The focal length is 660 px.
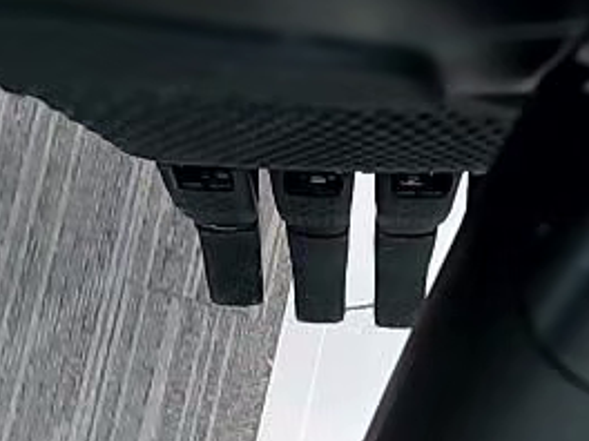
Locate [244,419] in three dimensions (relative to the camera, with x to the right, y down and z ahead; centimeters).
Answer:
(-4.8, 18.6, 61.5)

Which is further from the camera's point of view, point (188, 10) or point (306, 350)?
point (306, 350)

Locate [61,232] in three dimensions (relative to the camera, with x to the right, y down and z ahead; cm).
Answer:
(-19.0, 1.3, 58.9)

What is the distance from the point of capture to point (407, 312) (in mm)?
171

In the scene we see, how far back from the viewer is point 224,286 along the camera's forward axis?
0.577 feet

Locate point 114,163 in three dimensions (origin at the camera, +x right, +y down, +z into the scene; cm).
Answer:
(-15.0, -4.5, 61.8)

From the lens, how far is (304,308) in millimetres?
189

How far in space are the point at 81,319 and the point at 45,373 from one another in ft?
0.172

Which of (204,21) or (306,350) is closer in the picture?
(204,21)

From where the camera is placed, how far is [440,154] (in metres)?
0.088

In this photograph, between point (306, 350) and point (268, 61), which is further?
point (306, 350)

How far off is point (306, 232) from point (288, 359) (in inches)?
18.30

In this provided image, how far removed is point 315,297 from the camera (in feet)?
0.606

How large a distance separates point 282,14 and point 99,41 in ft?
0.050

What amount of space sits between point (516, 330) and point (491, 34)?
0.023m

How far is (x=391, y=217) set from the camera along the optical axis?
0.144 m

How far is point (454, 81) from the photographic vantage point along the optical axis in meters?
0.061

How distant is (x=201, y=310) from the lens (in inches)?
24.48

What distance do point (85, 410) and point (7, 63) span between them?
549mm

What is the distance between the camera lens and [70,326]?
0.575 m

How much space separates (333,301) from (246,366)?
1.510ft
